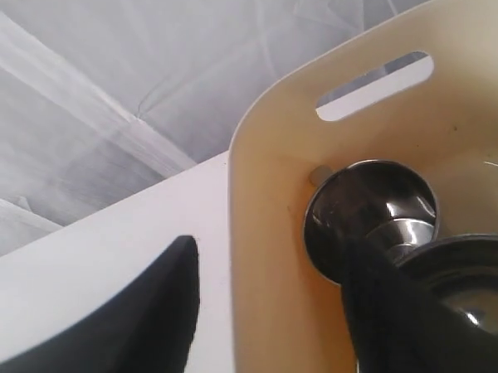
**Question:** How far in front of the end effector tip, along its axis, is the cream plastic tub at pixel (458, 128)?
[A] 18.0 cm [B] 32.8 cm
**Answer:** [A] 18.0 cm

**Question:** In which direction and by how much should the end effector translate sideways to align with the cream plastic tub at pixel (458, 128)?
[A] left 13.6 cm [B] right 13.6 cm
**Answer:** [B] right 13.6 cm

